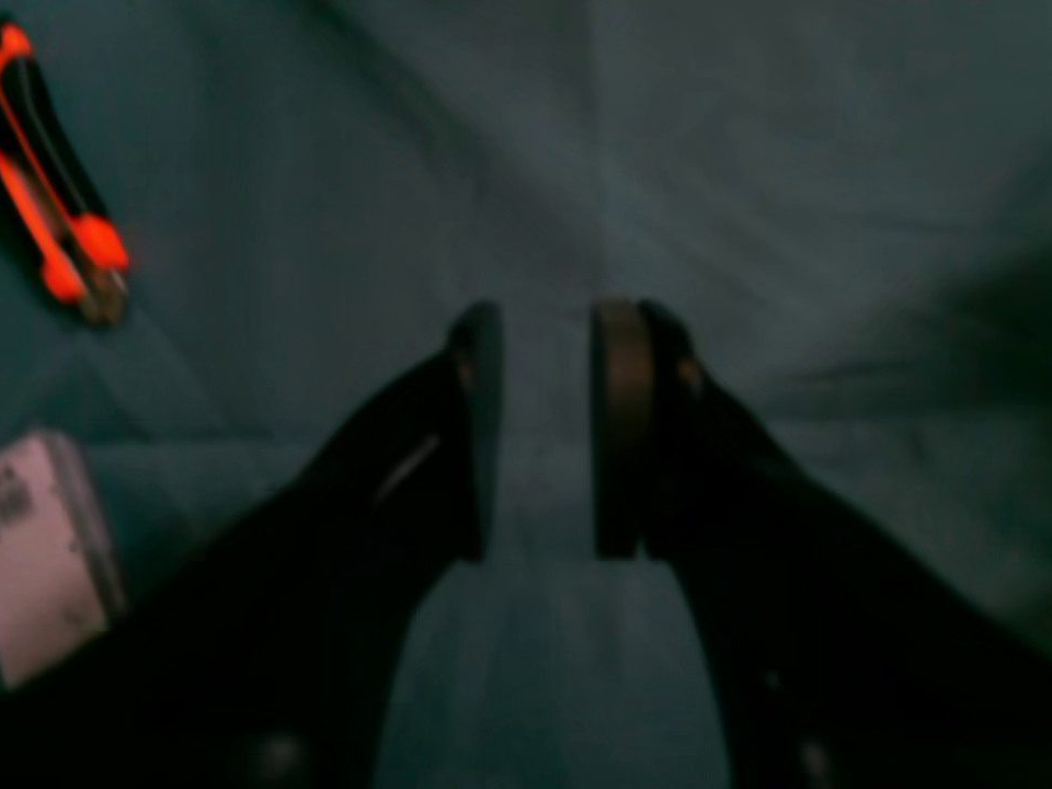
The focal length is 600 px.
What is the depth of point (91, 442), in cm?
23.8
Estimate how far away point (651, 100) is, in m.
0.21
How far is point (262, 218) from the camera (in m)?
0.24
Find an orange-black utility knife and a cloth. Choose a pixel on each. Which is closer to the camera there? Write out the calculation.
Orange-black utility knife: at (16, 144), depth ≈ 24.9 cm
Cloth: at (855, 171), depth ≈ 19.6 cm
Compare the depths: 19.6 < 24.9
Answer: cloth
